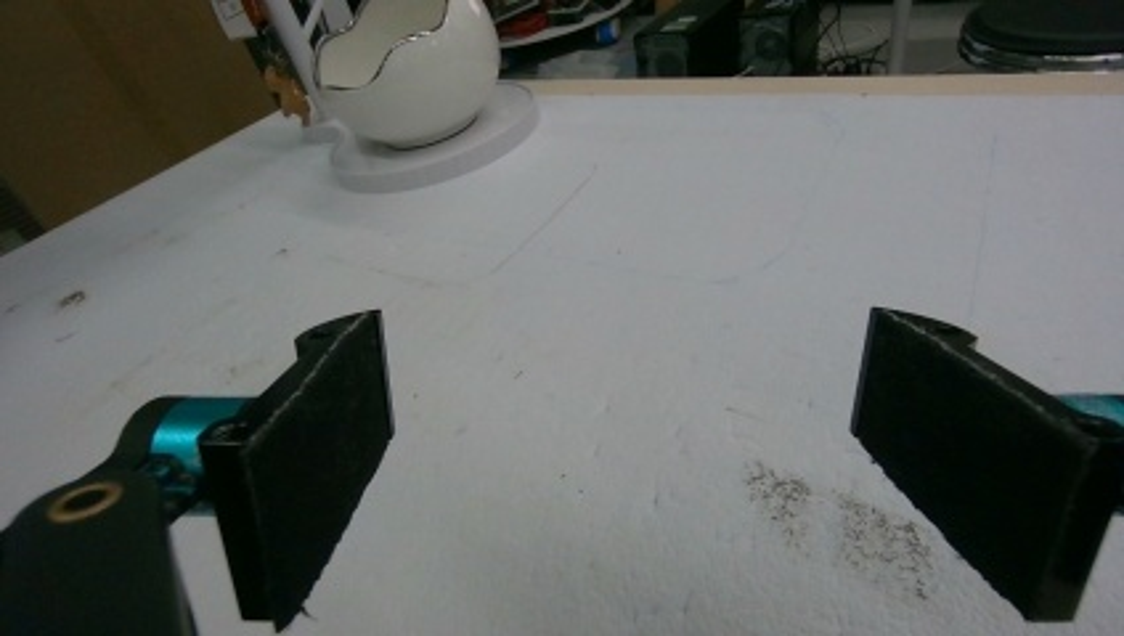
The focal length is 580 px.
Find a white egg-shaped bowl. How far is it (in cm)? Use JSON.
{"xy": [406, 67], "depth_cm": 35.9}
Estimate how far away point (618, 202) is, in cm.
31.9
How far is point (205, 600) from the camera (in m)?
0.19
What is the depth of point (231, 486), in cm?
6.1
